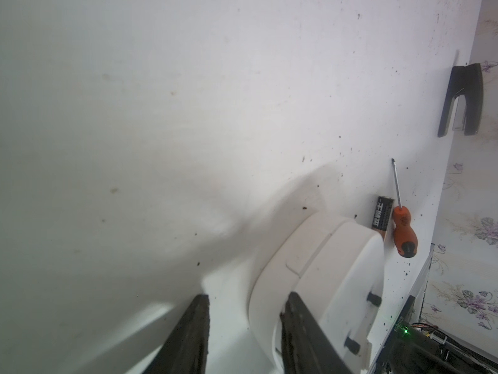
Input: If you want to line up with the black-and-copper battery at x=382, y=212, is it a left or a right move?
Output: right
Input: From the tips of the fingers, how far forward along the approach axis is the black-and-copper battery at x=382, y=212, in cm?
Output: 12.1
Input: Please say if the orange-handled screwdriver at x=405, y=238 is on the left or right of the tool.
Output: right
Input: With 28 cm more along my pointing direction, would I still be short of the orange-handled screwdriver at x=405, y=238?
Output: nope
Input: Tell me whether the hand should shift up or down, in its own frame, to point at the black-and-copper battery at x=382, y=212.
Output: down
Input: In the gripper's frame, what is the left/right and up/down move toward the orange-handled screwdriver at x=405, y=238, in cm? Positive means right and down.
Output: [21.0, 9.7]
